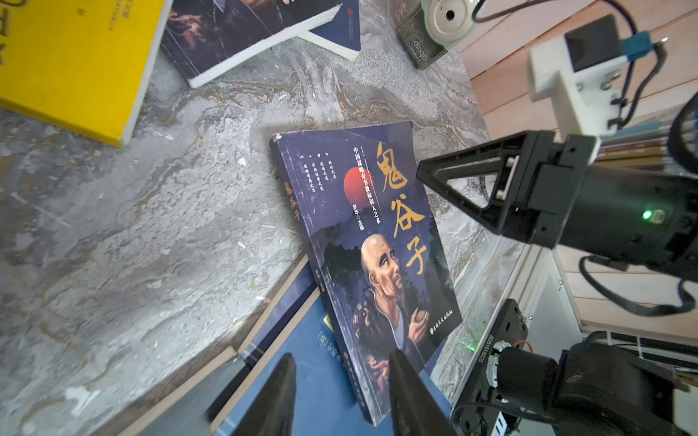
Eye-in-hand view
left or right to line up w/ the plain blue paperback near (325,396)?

Relative to my fingers, the plain blue paperback near (325,396) is on my left.

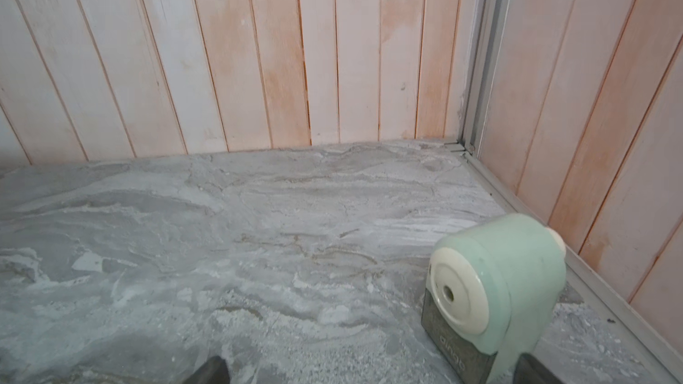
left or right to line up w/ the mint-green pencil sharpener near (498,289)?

Relative to my fingers, the mint-green pencil sharpener near (498,289) is on my right.

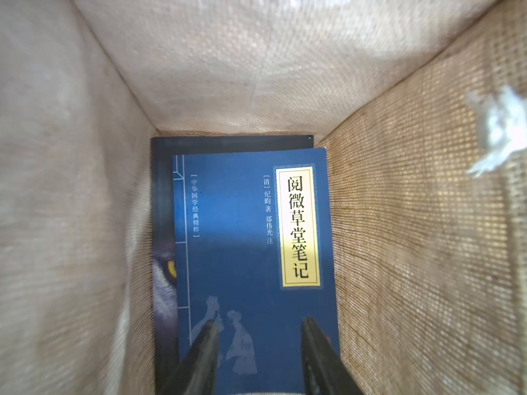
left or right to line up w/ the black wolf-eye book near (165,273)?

Relative to my fingers, the black wolf-eye book near (165,273) is on my left.

